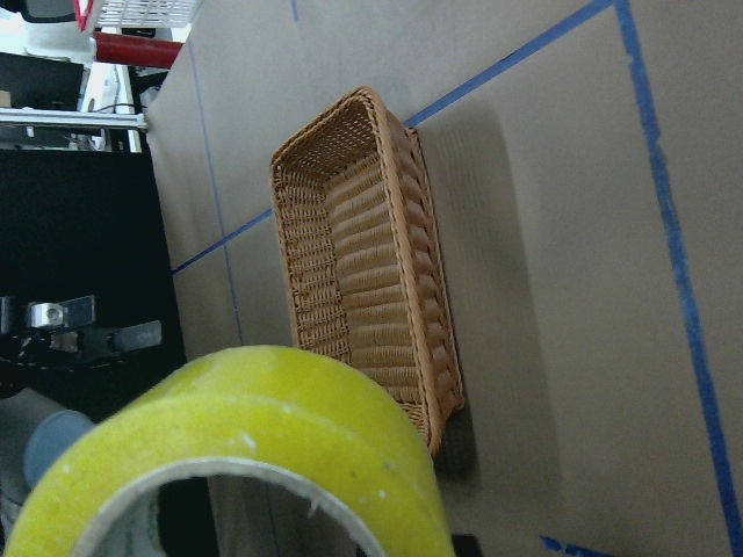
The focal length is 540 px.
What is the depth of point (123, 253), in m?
1.31
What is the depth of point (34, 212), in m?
1.23
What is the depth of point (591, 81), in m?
0.37
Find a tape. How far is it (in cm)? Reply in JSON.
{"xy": [290, 418], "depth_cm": 10.9}
